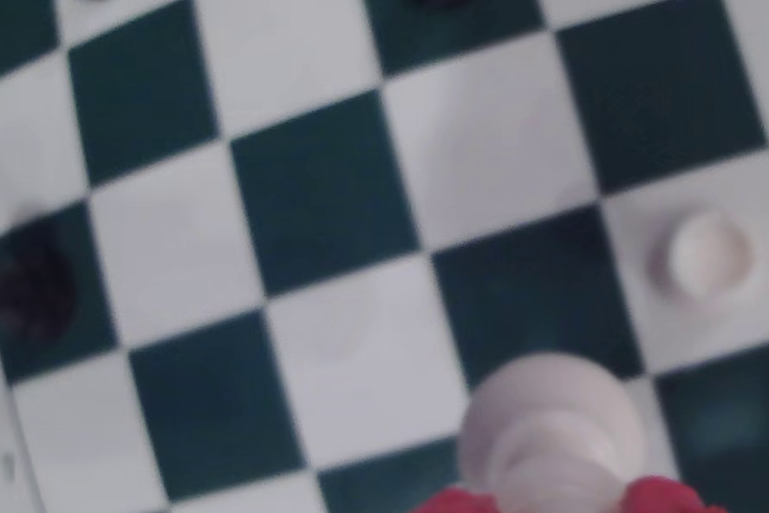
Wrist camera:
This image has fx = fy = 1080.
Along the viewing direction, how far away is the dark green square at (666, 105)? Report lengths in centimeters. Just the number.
20.9
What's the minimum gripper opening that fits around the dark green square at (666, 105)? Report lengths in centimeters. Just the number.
3.4
